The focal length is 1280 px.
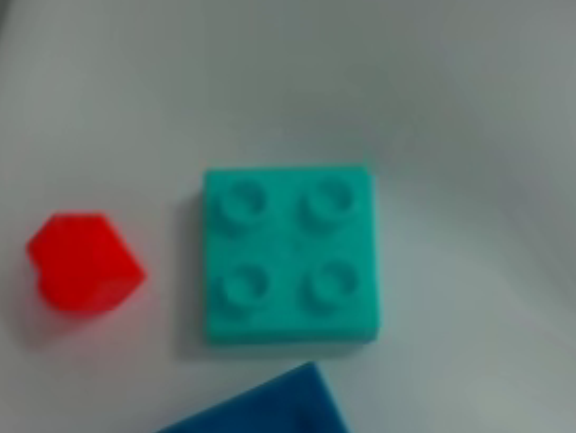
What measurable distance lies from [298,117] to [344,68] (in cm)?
1.4

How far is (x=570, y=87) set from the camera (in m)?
0.26

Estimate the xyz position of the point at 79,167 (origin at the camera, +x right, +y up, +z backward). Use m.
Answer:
(-0.040, 0.009, -0.247)

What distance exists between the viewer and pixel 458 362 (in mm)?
235

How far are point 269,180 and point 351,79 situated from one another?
31 millimetres

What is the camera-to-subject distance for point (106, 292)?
0.23 meters

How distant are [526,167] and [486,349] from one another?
0.121ft

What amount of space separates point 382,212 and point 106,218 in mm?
52

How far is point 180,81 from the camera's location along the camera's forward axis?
254 mm

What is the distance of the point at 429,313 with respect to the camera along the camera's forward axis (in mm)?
238

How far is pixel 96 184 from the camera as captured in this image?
0.25m

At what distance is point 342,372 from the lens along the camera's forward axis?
0.23 metres

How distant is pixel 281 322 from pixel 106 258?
0.03 m

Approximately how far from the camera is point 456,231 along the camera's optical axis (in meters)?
0.24

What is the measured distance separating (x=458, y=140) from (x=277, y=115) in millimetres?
35

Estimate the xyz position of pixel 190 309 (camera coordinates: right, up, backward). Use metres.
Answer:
(-0.018, -0.017, -0.237)

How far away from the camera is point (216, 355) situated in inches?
9.23

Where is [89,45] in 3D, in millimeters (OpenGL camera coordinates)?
(-40, 34, -257)
